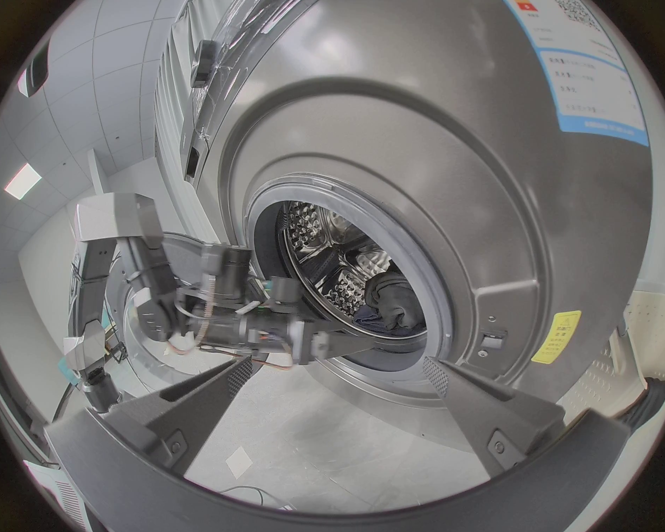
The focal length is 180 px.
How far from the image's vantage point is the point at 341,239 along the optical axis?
0.583 metres

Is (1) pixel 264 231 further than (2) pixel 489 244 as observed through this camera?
Yes

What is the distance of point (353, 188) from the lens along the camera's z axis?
4.83 inches

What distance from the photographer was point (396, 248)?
0.121 metres

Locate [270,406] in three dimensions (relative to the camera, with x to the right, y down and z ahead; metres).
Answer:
(-0.241, 0.543, 0.574)

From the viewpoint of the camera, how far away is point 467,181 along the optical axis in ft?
0.244

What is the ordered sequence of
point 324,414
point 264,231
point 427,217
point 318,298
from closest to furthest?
point 427,217 → point 264,231 → point 318,298 → point 324,414

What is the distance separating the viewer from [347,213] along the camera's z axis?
0.132m

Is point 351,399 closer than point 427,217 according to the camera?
No

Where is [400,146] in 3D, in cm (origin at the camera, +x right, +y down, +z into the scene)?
(3.8, -6.7, 8.7)

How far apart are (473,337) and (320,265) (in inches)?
17.80

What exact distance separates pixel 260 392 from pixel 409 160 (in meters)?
0.883

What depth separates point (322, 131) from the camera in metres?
0.110

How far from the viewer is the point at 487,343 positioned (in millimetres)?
114

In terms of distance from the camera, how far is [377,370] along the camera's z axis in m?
0.263

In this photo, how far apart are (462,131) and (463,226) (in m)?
0.052

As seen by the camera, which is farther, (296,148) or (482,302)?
(296,148)

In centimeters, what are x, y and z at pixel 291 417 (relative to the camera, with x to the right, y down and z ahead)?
(-14.2, 52.8, 51.5)

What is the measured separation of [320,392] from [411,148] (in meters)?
0.723

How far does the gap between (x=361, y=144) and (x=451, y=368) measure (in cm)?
13.8

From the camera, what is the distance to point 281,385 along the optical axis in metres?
0.654

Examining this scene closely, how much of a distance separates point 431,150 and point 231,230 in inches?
13.46

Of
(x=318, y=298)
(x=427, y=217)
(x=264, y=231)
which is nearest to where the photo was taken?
(x=427, y=217)
